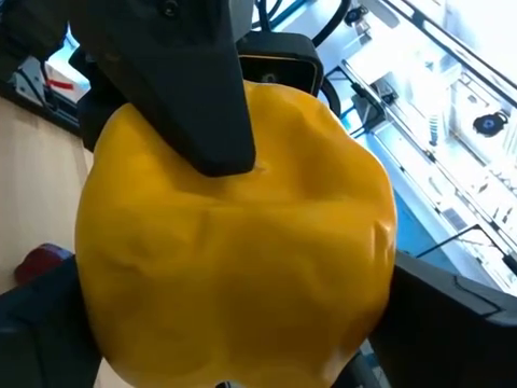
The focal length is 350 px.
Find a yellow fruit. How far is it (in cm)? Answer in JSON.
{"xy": [236, 264], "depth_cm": 6.7}
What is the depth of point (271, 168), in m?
0.077
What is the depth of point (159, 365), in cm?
7.4
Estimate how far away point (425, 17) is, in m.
2.543
